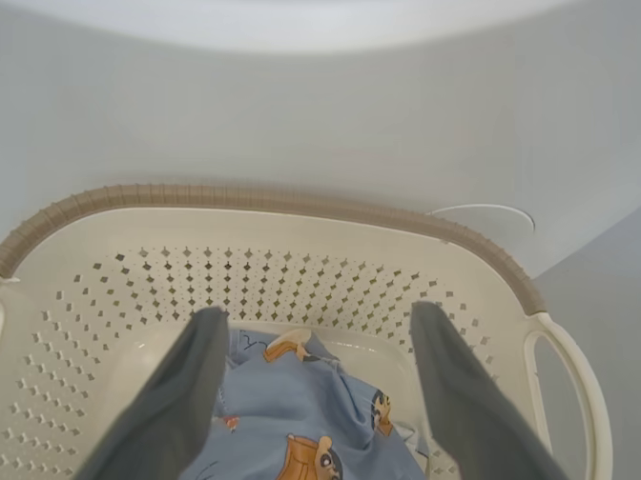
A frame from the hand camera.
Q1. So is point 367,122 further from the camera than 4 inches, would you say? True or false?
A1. True

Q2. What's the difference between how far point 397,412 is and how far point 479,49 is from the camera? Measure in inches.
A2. 6.7 inches

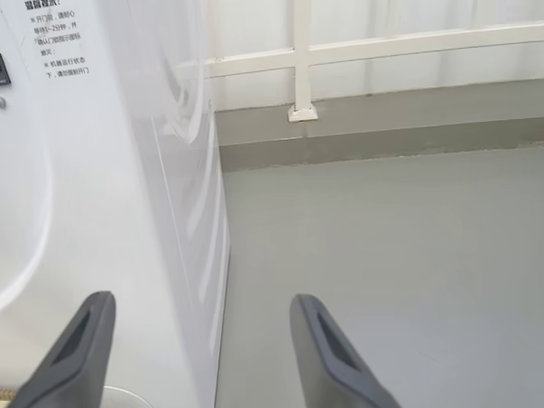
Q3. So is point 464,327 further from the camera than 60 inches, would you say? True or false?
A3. False

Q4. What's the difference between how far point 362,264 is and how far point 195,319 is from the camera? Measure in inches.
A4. 12.7 inches

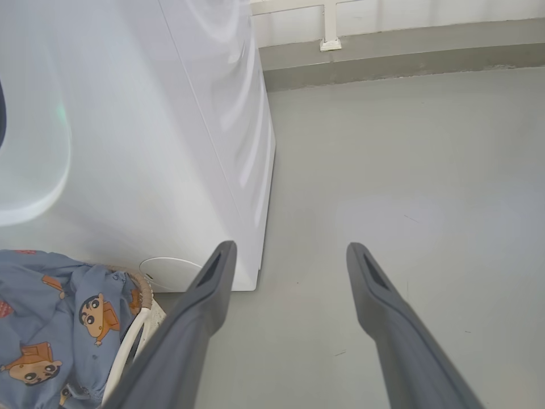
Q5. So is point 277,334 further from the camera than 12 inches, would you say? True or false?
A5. True

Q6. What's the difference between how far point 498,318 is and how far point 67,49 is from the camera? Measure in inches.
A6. 7.2 inches

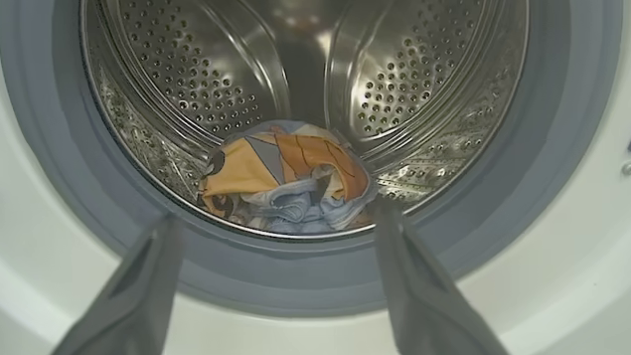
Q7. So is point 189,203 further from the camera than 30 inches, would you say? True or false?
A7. False

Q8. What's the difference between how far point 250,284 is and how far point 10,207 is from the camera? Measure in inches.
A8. 2.0 inches

